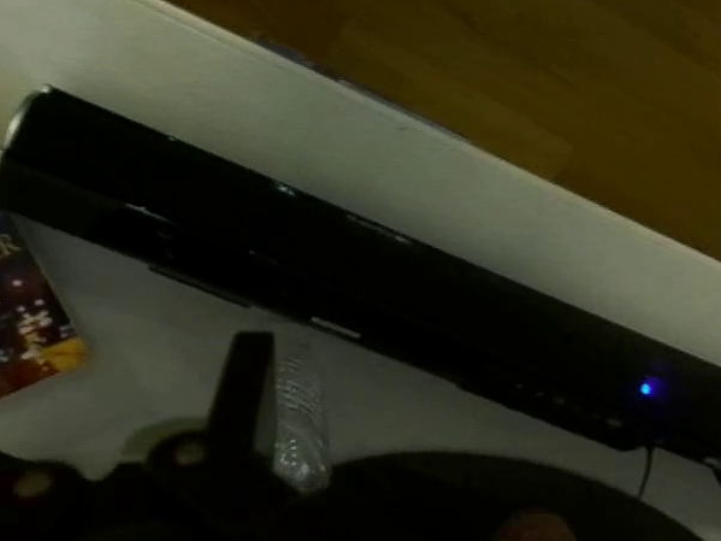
> Nearer to camera: the bottle at pixel x=301, y=423, or the surface at x=309, y=125?
The bottle at pixel x=301, y=423.
> What's the distance from my viewpoint to the surface at x=644, y=15 in cm?
Approx. 111.3 centimetres.
> Nearer to camera: the surface at x=173, y=327, or the surface at x=577, y=11?
The surface at x=173, y=327.
> Estimate the distance between the camera and the surface at x=270, y=416. Report lengths in cm.
Approx. 14.9 centimetres.
> Tell me how far into the scene the surface at x=306, y=435 sits, measured from the camera. Report lengths in cm.
Approx. 44.1 centimetres.
> How far is the surface at x=173, y=327 away from the bottle at pixel x=301, y=423 in cm?
Approx. 16.4 centimetres.
> I'd like to know the distance between the surface at x=306, y=435 and the surface at x=644, y=15. Report lengths in cm.
Approx. 87.4 centimetres.
> How far back from the lens is the surface at x=659, y=452 in cm?
Approx. 62.6 centimetres.
